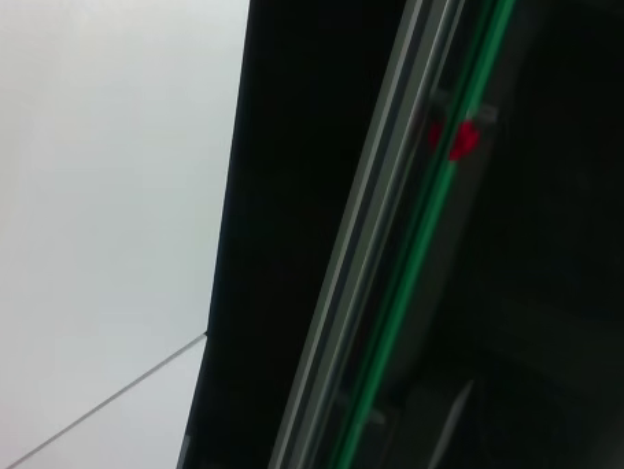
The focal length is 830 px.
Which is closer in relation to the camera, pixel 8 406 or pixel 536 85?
pixel 8 406

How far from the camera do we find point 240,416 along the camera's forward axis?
260.9 centimetres

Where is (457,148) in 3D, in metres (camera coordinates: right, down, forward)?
(0.358, -0.211, 2.072)

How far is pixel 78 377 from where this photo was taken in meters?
0.75

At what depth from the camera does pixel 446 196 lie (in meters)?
2.18

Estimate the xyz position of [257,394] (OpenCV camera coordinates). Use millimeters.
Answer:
(-169, 492, 2548)

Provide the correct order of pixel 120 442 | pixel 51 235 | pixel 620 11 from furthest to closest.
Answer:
pixel 620 11, pixel 120 442, pixel 51 235

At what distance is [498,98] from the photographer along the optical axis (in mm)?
2106

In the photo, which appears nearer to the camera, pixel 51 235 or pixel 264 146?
pixel 51 235

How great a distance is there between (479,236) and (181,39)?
1.63 metres

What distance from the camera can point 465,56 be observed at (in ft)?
6.60

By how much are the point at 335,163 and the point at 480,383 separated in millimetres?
771

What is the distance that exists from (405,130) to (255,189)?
513 millimetres

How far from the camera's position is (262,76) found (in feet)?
7.29

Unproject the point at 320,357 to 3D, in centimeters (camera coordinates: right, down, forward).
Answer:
(2.3, 34.0, 229.1)

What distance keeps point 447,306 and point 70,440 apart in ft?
5.56

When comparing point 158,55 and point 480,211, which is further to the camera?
point 480,211

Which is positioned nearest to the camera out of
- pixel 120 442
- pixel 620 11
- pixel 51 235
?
pixel 51 235

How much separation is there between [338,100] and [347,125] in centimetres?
6.6

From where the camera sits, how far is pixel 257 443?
2.62 metres

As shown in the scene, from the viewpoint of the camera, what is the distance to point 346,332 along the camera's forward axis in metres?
2.25

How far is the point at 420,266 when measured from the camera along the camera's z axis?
7.412ft

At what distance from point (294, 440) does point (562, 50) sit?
49.78 inches
